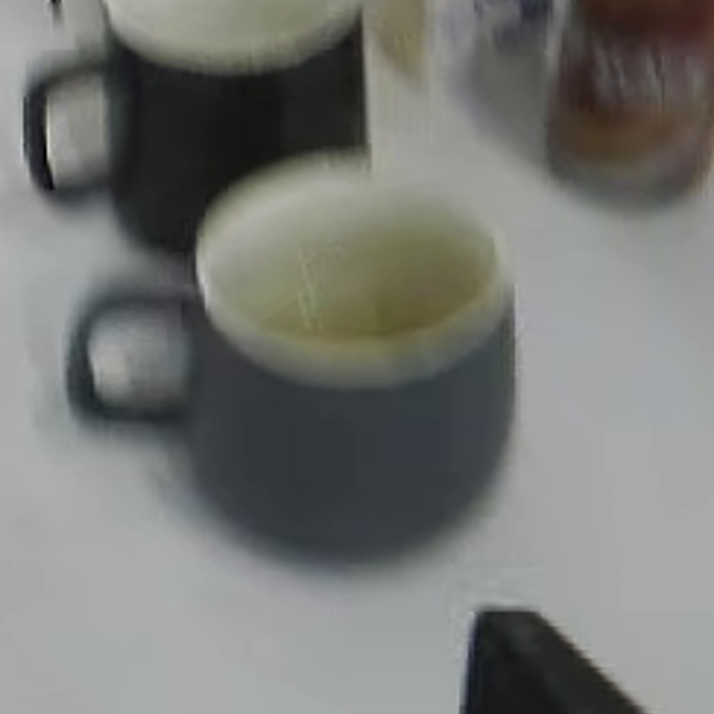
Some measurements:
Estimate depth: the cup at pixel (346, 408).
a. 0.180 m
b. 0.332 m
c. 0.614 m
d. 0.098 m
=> b
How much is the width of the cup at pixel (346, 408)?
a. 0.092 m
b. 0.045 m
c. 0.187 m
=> a
